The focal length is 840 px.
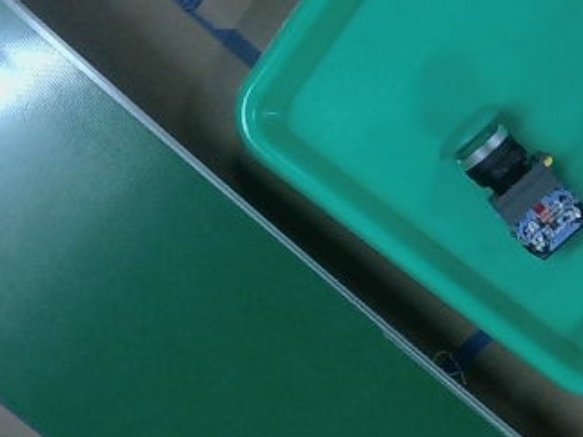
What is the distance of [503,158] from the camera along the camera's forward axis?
417 millimetres

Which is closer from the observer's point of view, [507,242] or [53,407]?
[53,407]

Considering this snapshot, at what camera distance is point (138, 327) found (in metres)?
0.405

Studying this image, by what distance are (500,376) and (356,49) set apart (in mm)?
194

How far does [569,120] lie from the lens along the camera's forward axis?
0.442m

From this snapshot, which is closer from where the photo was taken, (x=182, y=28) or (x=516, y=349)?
(x=516, y=349)

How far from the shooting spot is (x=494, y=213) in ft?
1.465

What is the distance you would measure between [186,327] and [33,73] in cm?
13.4

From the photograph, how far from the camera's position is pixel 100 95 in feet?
1.298

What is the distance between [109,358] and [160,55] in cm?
16.3

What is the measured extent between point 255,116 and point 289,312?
104mm

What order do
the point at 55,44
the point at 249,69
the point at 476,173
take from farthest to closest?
the point at 249,69 → the point at 476,173 → the point at 55,44

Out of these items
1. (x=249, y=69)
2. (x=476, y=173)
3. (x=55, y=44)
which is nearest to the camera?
(x=55, y=44)

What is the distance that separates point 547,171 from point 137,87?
21.9 centimetres

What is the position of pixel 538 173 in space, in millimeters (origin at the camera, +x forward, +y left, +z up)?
(416, -122, 23)

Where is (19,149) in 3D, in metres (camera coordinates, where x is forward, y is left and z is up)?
(0.403, 0.125, 0.031)

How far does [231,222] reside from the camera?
0.396m

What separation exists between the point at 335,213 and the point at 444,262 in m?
0.064

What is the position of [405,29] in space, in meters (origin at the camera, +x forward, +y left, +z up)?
(0.445, -0.059, 0.097)

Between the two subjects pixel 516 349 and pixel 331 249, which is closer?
pixel 516 349

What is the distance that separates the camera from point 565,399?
45.9cm

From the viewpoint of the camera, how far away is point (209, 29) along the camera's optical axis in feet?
1.502

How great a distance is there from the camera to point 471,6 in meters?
0.441
